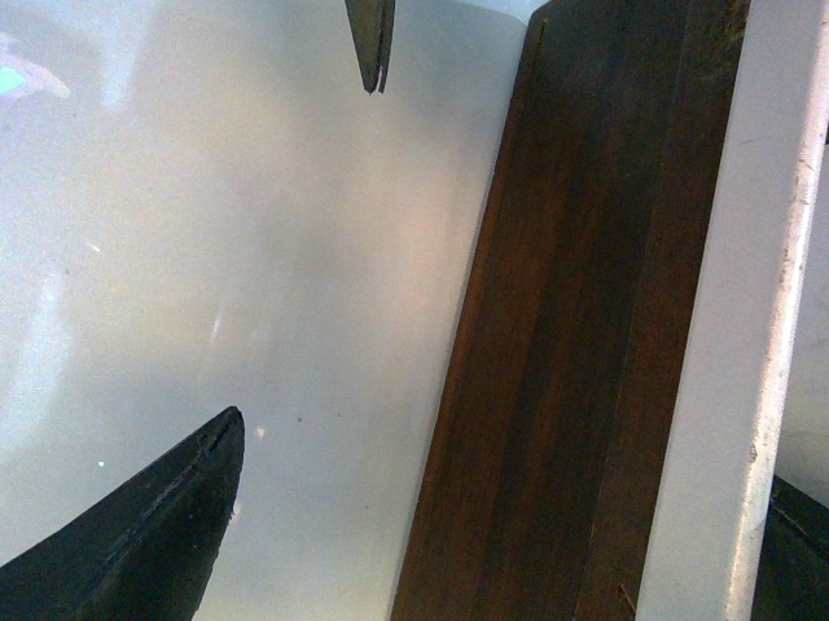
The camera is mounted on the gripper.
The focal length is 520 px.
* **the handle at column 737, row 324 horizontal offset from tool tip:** Right: 0.04 m
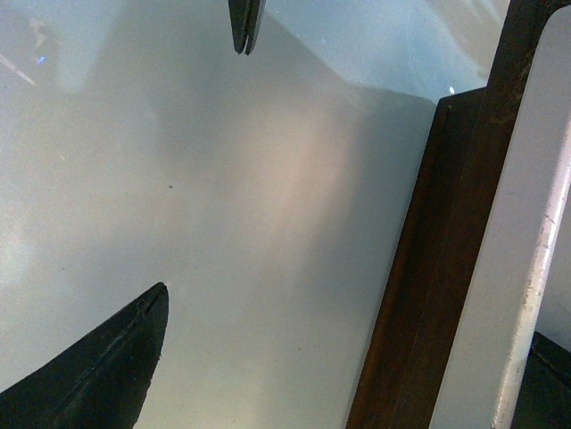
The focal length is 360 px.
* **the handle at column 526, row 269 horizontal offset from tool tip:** Right: 0.05 m
